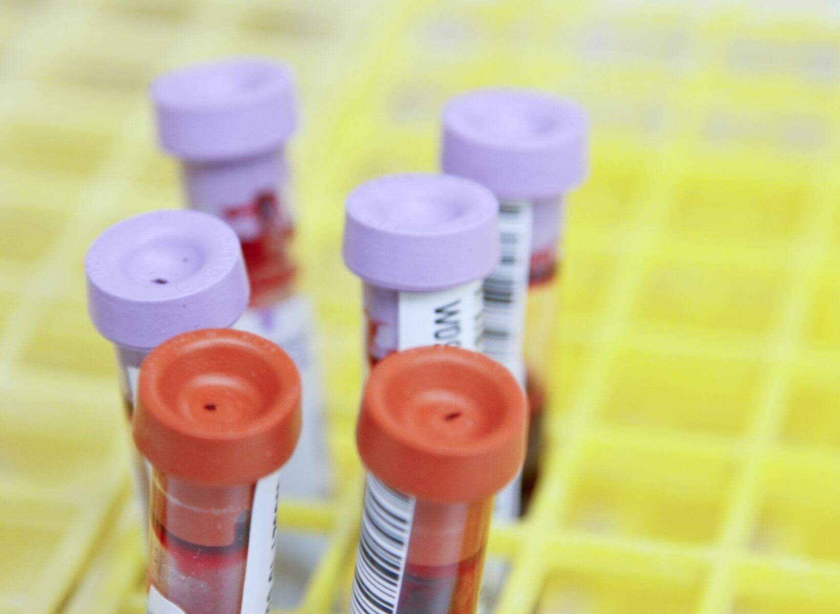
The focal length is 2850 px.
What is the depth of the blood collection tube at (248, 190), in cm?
32.2
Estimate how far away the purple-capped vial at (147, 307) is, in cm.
28.9
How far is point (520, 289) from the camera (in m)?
0.316
